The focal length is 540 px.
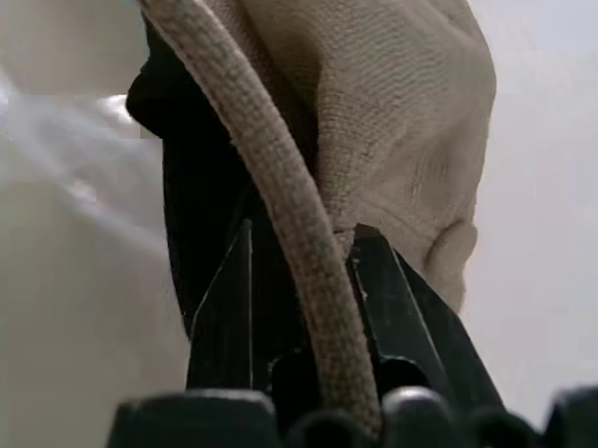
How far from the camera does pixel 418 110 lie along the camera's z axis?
91 millimetres

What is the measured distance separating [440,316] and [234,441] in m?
0.031

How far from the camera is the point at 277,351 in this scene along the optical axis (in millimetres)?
66

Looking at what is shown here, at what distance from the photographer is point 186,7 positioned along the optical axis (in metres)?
0.061

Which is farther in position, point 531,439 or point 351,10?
point 351,10

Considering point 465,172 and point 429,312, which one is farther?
point 465,172

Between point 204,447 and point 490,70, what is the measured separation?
0.103 meters

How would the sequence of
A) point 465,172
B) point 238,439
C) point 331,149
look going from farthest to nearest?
point 465,172 → point 331,149 → point 238,439

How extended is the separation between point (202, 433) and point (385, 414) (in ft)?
0.068

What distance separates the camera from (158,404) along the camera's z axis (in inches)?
2.38

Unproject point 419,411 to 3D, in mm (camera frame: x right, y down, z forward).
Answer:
(13, 21, 62)

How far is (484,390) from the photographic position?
2.69 inches

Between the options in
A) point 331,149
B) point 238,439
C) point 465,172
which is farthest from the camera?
point 465,172

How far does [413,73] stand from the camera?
0.092 meters

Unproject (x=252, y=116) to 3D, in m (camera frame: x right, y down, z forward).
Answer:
(-0.006, -0.013, 0.064)

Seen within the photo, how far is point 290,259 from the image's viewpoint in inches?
2.60

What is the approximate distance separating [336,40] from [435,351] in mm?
51

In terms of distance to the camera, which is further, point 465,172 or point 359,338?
point 465,172

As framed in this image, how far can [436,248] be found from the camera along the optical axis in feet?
0.453

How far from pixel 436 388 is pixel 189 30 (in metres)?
0.051

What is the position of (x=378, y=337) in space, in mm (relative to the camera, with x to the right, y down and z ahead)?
(10, 14, 67)

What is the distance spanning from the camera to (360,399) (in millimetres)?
66

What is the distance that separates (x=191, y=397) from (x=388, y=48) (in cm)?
6.3
